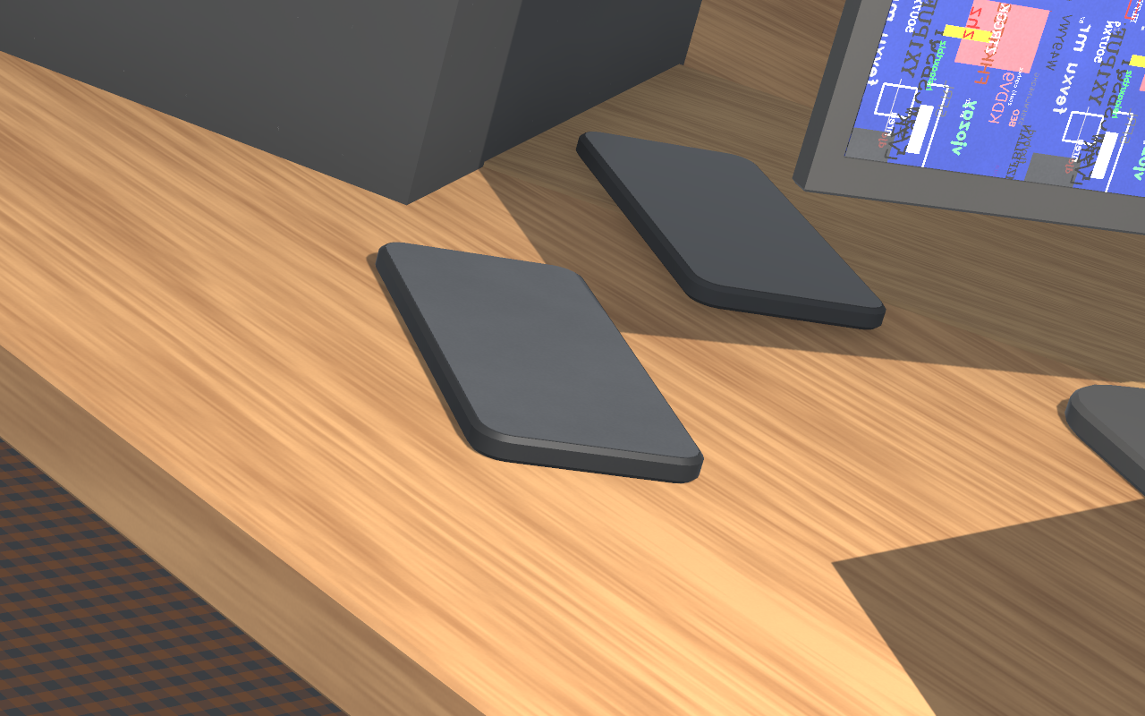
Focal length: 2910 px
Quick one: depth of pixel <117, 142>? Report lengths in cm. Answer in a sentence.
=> The distance between the lens and pixel <117, 142> is 97.4 cm.
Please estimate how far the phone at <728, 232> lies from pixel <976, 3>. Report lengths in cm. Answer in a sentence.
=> The actual distance between the phone at <728, 232> and pixel <976, 3> is close to 24.7 cm.
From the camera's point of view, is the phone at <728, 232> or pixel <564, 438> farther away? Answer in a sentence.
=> Depth comparison of pixel <564, 438> and the phone at <728, 232>: the farther is the phone at <728, 232>.
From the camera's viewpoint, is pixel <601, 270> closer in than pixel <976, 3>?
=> no
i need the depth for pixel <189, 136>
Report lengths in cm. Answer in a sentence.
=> From the look of it, pixel <189, 136> is 99.9 cm from the camera.
